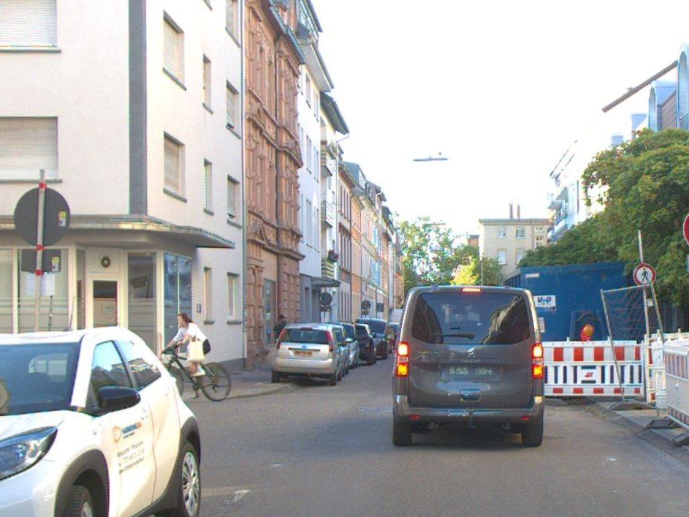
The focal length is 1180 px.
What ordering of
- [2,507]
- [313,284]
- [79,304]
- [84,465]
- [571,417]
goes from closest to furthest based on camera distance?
[2,507] < [84,465] < [571,417] < [79,304] < [313,284]

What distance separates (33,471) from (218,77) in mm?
29160

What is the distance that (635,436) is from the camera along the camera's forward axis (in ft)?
52.5

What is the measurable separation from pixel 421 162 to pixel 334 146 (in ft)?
90.2

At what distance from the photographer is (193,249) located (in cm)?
3128

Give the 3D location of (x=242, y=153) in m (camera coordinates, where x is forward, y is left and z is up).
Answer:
(38.67, 3.22, 3.18)

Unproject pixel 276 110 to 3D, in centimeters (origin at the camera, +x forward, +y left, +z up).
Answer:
(4622, 257, 538)

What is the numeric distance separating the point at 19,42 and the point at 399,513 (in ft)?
66.7

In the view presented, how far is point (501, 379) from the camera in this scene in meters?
13.7

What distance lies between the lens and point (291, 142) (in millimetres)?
48642

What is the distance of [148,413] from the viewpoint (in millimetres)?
8171

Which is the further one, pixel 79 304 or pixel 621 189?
pixel 79 304

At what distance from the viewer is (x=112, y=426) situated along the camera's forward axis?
744cm

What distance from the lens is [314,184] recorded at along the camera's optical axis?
59783 millimetres

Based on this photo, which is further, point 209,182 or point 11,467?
point 209,182

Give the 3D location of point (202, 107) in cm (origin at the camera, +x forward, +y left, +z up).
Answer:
(3267, 377, 385)

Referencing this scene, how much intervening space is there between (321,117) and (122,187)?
3674 cm

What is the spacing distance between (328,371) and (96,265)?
20.2 ft

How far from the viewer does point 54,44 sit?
26987 millimetres

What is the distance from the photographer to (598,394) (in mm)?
21595

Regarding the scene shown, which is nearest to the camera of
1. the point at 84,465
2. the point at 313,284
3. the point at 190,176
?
the point at 84,465

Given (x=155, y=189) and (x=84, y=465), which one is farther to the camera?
(x=155, y=189)

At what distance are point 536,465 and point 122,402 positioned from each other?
6.16m
